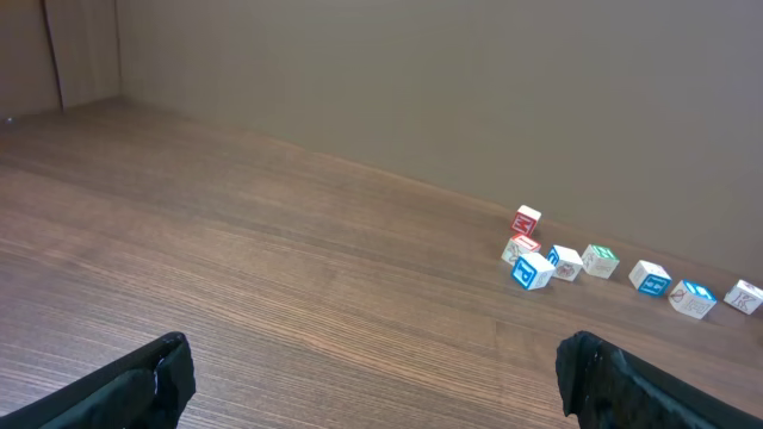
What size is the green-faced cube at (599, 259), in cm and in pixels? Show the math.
Real size ≈ 4.0 cm
Edges: (593, 274), (606, 247)
Size in pixels = √((606 − 593)² + (274 − 247)²) = 30 px
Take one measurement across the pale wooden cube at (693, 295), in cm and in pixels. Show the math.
Real size ≈ 3.9 cm
Edges: (687, 313), (698, 285)
Size in pixels = √((698 − 687)² + (313 − 285)²) = 30 px
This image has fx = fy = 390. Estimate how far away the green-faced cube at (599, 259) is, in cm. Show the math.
Distance = focal length × real size ÷ size in pixels = 390 × 4.0 ÷ 30 = 52.0 cm
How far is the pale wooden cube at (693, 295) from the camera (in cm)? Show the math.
Distance = focal length × real size ÷ size in pixels = 390 × 3.9 ÷ 30 = 50.7 cm
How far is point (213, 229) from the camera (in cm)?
40.5
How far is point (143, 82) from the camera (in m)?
0.65
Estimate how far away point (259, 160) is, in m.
0.57
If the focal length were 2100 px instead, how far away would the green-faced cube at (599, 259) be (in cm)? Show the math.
Distance = focal length × real size ÷ size in pixels = 2100 × 4.0 ÷ 30 = 280.0 cm
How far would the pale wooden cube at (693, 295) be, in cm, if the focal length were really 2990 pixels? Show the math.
Distance = focal length × real size ÷ size in pixels = 2990 × 3.9 ÷ 30 = 388.7 cm
